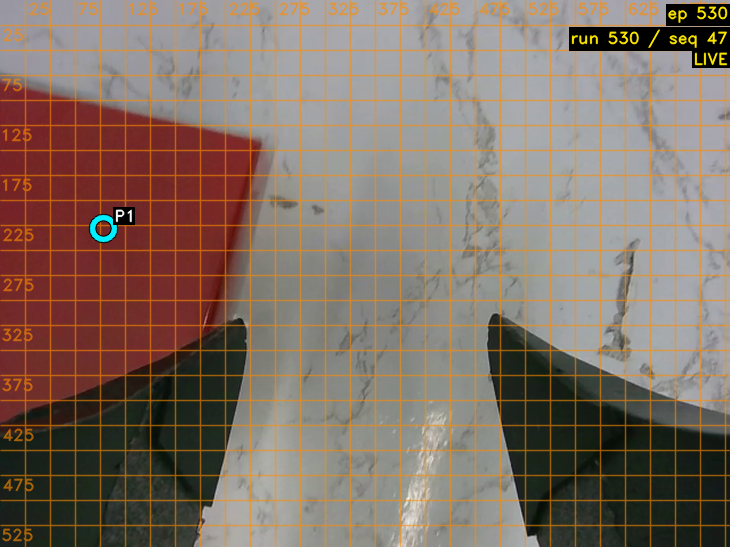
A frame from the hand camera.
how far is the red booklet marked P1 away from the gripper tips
4.4 inches
